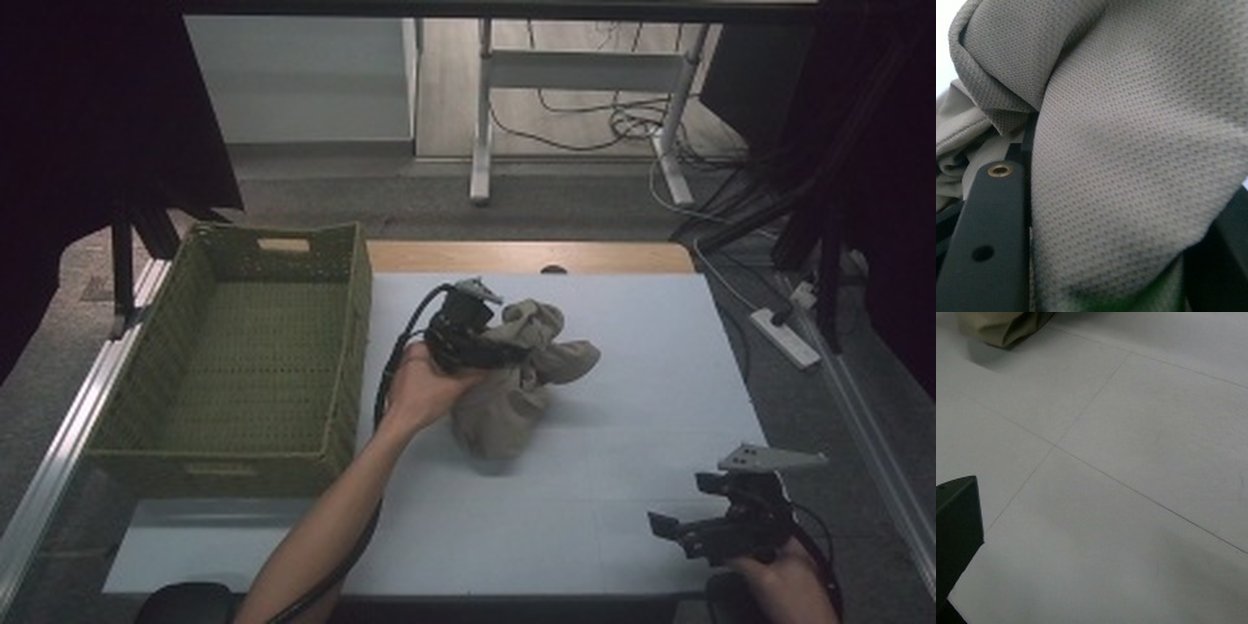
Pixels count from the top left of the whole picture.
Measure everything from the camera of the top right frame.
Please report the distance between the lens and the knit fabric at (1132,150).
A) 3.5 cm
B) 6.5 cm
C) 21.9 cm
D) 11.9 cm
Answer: B)
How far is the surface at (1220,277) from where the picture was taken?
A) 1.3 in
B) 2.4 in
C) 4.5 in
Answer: B)
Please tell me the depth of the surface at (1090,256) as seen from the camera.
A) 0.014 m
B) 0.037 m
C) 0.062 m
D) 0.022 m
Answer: C)
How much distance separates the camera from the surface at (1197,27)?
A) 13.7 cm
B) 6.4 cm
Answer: B)
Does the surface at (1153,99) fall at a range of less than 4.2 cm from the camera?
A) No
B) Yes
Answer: A)
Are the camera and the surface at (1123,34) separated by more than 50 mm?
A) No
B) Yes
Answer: B)
